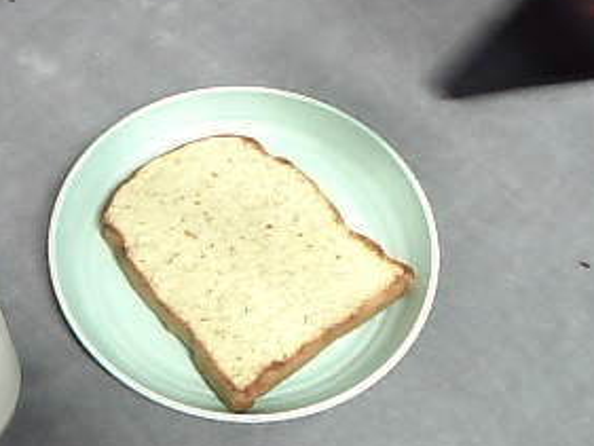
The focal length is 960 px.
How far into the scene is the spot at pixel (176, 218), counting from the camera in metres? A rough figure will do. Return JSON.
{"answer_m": 0.51}

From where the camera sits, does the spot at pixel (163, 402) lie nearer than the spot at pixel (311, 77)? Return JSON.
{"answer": true}

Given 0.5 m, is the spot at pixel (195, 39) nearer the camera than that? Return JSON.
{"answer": false}

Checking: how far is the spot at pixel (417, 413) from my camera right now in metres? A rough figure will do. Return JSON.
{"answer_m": 0.48}

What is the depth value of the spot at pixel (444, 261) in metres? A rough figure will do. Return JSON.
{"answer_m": 0.53}

